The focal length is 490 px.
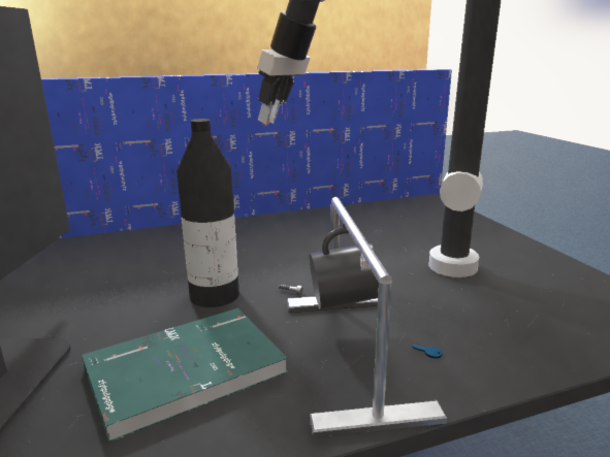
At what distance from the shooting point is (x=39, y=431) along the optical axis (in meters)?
0.578

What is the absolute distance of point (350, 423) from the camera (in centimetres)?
56.8

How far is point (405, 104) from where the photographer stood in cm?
133.5

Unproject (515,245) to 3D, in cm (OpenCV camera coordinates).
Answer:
(47.1, 3.7, 109.3)

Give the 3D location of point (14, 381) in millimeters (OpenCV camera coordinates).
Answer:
(-381, 201, 649)

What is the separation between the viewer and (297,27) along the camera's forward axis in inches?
35.34

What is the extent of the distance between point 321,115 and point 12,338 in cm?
84.6

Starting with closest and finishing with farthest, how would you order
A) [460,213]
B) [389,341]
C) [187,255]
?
1. [389,341]
2. [187,255]
3. [460,213]

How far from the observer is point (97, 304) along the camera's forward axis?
0.857 meters

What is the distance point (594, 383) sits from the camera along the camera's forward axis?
652 mm

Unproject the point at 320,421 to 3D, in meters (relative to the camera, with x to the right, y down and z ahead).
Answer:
(0.018, 0.225, 0.571)

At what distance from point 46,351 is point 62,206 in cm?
26.0

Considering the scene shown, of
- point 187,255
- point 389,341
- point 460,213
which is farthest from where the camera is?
point 460,213

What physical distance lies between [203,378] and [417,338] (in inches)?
12.81

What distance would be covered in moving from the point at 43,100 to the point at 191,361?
486 mm

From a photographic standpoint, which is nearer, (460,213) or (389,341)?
(389,341)

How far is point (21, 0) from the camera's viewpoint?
2.408 m

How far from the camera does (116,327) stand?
78.8 cm

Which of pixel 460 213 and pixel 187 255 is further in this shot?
pixel 460 213

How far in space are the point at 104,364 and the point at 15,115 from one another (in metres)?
0.387

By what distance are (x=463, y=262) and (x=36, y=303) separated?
2.545 ft

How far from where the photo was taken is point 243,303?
856mm

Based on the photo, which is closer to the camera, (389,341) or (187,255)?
(389,341)
